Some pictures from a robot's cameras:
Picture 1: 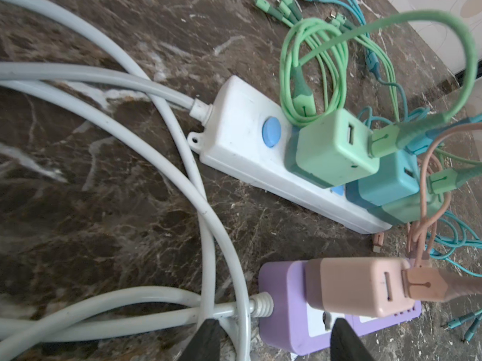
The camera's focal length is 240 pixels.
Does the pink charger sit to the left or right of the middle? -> right
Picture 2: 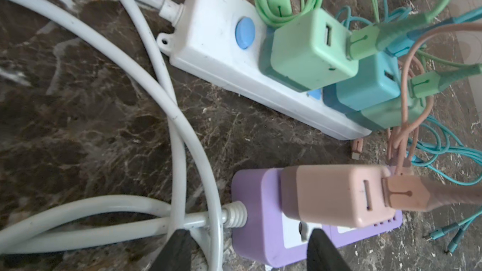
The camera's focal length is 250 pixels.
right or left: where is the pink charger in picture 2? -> right
